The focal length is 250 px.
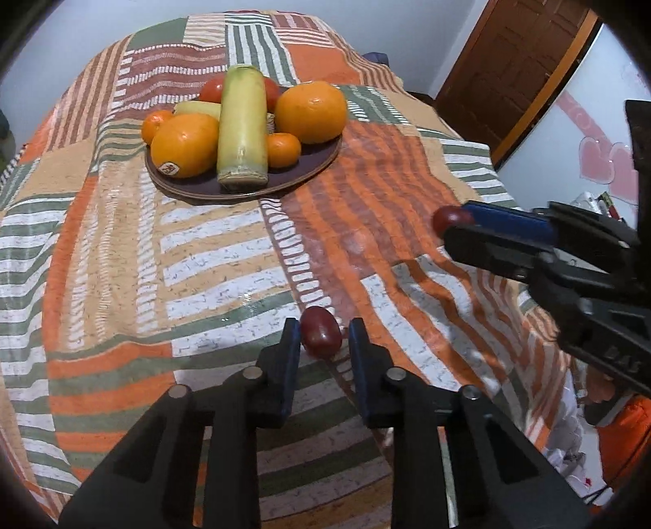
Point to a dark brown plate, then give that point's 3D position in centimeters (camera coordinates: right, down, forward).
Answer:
(317, 167), at (-0.7, -7.6, 18.9)

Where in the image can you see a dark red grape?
(320, 332)

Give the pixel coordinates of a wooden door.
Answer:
(509, 69)

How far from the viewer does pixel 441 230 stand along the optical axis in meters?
0.109

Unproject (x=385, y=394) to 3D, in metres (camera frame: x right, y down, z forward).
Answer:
(0.019, 0.042, 0.071)

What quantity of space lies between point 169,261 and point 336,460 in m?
0.149

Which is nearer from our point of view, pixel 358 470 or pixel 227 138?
pixel 358 470

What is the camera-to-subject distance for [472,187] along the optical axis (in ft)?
0.797

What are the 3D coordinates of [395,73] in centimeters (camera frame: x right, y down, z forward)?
(52.2, -141.9, 143.6)

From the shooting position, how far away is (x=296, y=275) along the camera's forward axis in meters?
0.149

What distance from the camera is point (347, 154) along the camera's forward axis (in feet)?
0.692

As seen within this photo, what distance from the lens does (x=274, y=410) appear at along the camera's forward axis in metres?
0.064

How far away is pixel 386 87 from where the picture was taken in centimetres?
38.0

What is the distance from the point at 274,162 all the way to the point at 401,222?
0.358ft

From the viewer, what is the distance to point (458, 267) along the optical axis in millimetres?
163

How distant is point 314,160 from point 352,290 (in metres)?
0.117

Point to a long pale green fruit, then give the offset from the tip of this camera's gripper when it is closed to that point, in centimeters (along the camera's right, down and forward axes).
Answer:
(242, 126), offset (-5.9, -13.0, 2.0)

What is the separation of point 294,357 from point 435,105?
238.6cm

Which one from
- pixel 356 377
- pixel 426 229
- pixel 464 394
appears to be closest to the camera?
pixel 464 394

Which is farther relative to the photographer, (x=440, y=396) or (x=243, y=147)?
(x=243, y=147)

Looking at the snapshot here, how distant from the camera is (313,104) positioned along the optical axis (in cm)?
17.5
